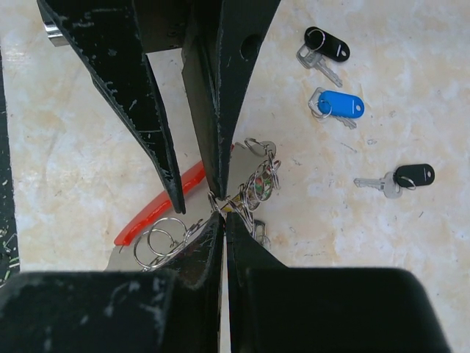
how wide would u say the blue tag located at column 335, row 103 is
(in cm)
2 cm
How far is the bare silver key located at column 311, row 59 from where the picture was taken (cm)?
27 cm
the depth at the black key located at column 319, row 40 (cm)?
26 cm
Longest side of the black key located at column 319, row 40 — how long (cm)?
5 cm
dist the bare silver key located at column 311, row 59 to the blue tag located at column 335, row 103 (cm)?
5 cm
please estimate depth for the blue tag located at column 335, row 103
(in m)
0.27 m
